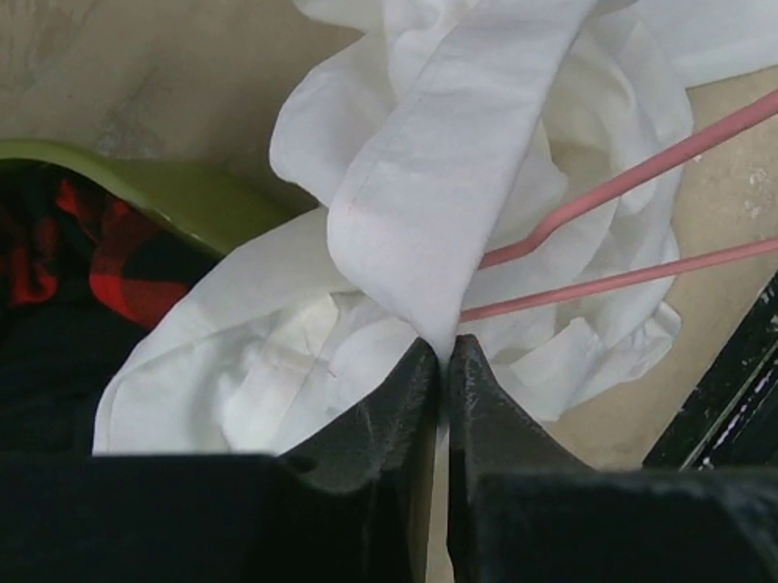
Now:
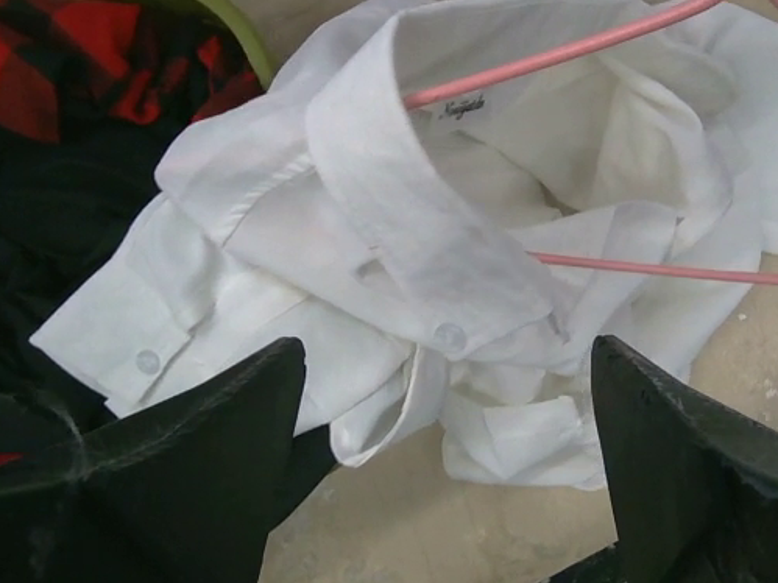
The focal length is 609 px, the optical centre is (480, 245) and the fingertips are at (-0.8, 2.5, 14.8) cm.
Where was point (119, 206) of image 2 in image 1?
[77, 388]
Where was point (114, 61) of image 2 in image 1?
out of view
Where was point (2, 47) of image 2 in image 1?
out of view
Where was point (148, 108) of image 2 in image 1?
[44, 281]
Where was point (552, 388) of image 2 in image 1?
[565, 317]
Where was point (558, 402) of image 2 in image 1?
[572, 327]
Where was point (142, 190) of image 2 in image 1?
[91, 363]
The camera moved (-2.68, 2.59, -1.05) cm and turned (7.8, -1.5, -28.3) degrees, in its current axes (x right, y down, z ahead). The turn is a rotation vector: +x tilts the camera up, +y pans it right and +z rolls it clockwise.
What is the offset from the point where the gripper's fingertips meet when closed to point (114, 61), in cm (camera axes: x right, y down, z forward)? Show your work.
Same point in image 1: out of view, so can't triangulate
Depth ≈ 29.1 cm
Right of the camera ≈ -17.7 cm
Down from the camera ≈ -8.9 cm
Offset = (right, down, depth) - fingertips = (-17.7, -8.9, 29.1) - (-0.8, 2.5, 14.8) = (-16.9, -11.4, 14.3) cm
Would the fingertips close on that exact spot? no
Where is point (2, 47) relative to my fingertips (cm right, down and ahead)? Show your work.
Same point in image 1: out of view, so can't triangulate
Depth ≈ 26.5 cm
Right of the camera ≈ -21.1 cm
Down from the camera ≈ -8.7 cm
Offset = (right, down, depth) - fingertips = (-21.1, -8.7, 26.5) - (-0.8, 2.5, 14.8) = (-20.3, -11.2, 11.7) cm
Would the fingertips close on that exact spot? no
